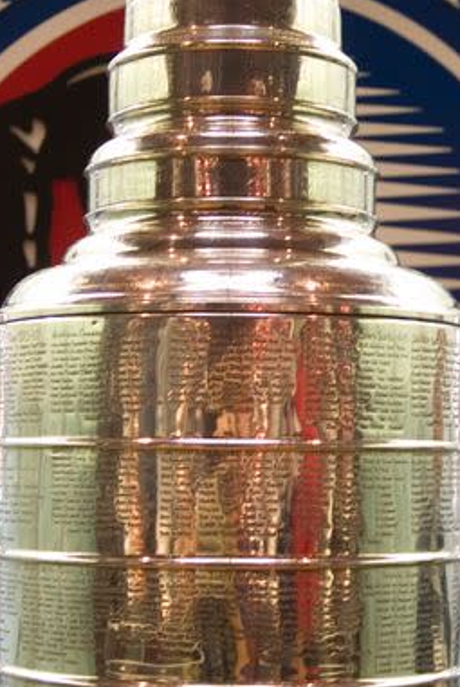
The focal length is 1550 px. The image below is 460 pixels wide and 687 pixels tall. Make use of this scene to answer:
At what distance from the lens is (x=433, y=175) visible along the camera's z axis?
2281 mm

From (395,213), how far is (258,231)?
0.73 metres

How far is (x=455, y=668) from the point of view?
162cm

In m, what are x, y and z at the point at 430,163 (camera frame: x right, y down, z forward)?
(0.30, -0.27, 2.28)

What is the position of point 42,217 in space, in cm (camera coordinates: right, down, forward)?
(-27, -18, 228)

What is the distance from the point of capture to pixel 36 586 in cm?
156

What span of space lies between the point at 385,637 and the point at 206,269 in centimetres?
40

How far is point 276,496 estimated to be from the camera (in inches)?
58.1

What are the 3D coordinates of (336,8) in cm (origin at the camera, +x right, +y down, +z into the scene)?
(12, -37, 172)

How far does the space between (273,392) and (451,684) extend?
15.2 inches

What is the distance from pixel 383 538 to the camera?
60.0 inches

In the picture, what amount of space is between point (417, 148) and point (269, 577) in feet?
3.24

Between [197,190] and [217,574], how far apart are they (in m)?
0.41

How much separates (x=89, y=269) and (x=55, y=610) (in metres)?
0.34

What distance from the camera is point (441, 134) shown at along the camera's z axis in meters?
2.29

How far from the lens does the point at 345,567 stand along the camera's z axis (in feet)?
4.92

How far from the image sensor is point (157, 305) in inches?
58.7

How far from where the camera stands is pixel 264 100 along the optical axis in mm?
1626
